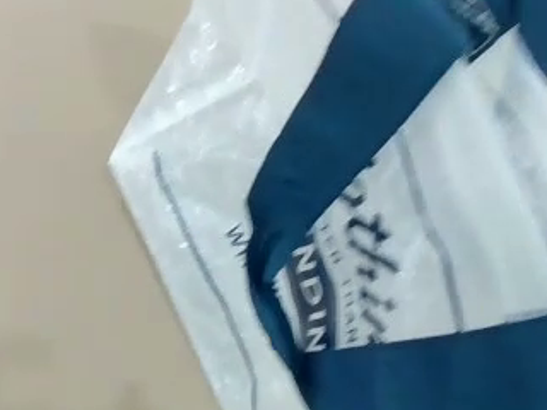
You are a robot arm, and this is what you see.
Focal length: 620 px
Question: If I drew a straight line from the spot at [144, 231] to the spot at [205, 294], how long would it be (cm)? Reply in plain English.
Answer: Going straight from the spot at [144, 231] to the spot at [205, 294] covers 6.2 centimetres.

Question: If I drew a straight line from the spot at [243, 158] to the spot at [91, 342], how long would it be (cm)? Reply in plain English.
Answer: Going straight from the spot at [243, 158] to the spot at [91, 342] covers 16.9 centimetres.

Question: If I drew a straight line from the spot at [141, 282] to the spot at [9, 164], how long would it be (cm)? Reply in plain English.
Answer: Going straight from the spot at [141, 282] to the spot at [9, 164] covers 12.7 centimetres.

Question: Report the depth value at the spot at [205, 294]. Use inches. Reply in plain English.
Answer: From the lens, the spot at [205, 294] is about 17.0 inches away.

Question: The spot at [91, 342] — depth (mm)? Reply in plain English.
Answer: The camera sees the spot at [91, 342] at a depth of 401 millimetres.

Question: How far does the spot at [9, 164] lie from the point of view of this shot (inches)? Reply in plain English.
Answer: From the viewpoint of this photo, the spot at [9, 164] is 16.2 inches away.

